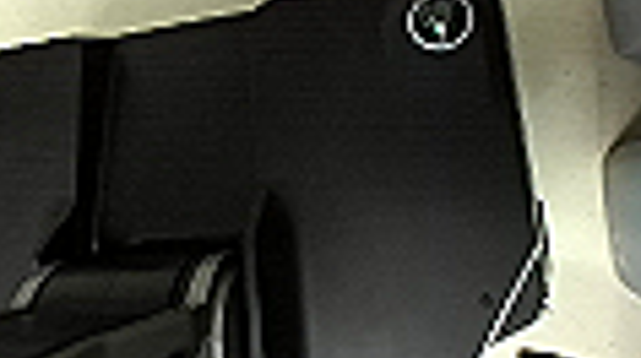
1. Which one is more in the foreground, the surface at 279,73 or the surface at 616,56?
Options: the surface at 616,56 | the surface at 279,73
the surface at 279,73
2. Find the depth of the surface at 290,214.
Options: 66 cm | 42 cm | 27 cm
42 cm
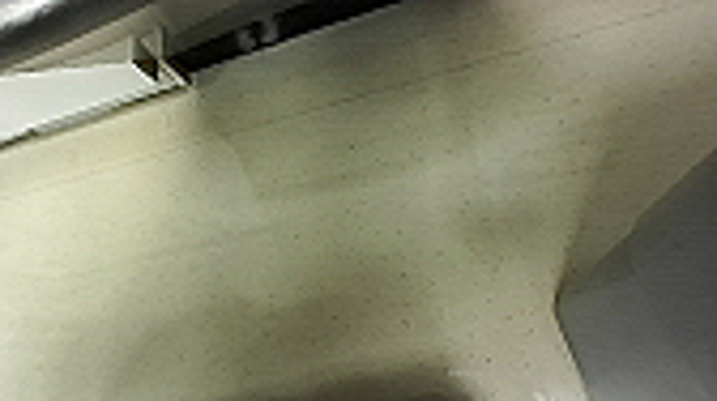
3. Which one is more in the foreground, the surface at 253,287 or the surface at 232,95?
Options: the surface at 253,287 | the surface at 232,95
the surface at 253,287
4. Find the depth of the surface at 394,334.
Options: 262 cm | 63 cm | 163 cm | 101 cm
63 cm
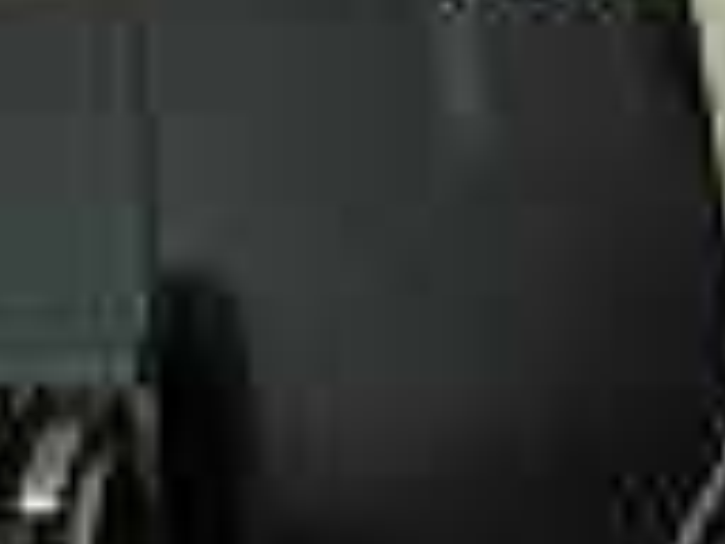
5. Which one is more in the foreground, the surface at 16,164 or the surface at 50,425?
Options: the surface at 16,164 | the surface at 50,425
the surface at 50,425
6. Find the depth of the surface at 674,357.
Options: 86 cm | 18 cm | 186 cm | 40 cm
40 cm
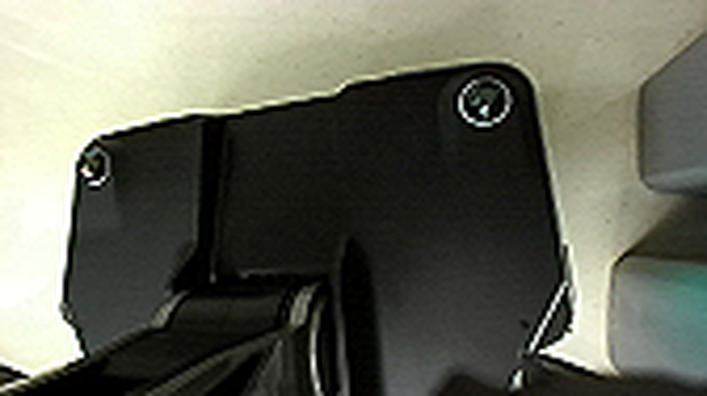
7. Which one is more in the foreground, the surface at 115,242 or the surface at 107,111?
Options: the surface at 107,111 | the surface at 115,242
the surface at 115,242
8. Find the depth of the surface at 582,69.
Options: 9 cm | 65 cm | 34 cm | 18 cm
65 cm
